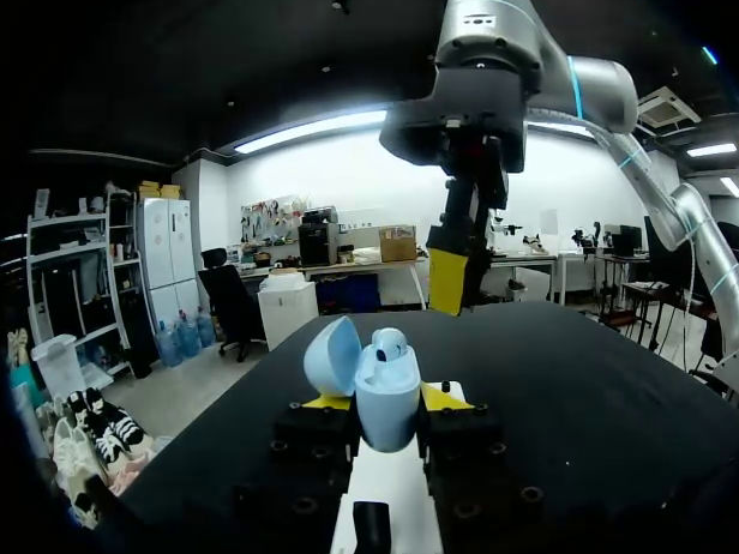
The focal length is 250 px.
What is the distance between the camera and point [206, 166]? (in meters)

around 2.90 m

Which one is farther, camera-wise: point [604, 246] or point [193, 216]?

point [193, 216]

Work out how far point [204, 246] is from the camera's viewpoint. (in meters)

around 2.92 m

